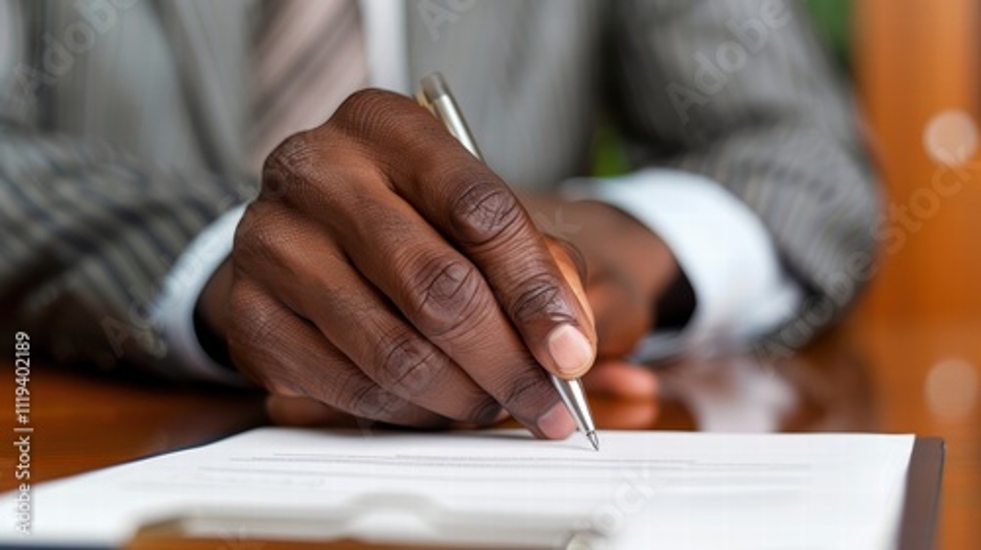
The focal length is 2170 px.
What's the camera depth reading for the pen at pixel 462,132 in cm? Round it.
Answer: 67 cm
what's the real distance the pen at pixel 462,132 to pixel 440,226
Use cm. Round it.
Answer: 5 cm
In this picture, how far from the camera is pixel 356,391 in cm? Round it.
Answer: 66 cm
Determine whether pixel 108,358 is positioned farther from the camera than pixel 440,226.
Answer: Yep
